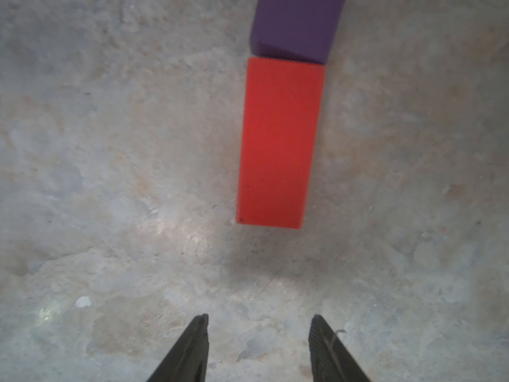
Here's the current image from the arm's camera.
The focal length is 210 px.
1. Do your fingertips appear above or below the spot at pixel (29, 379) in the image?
In the image, the fingertips are above the spot at pixel (29, 379).
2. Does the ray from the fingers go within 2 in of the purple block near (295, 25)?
no
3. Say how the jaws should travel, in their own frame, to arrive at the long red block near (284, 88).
Move 0.9 cm to the right, 8.7 cm up and 2.8 cm forward.
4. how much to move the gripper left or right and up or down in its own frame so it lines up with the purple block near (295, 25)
The sideways and vertical offset from the gripper's axis to the purple block near (295, 25) is 1.3 cm to the right and 10.6 cm up.
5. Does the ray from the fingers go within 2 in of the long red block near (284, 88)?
no
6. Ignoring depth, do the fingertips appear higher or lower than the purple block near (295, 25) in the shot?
The fingertips are lower in the shot.
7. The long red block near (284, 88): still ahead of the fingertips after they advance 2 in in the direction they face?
no
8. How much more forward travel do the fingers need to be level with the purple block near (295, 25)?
I'd say 3.3 cm.
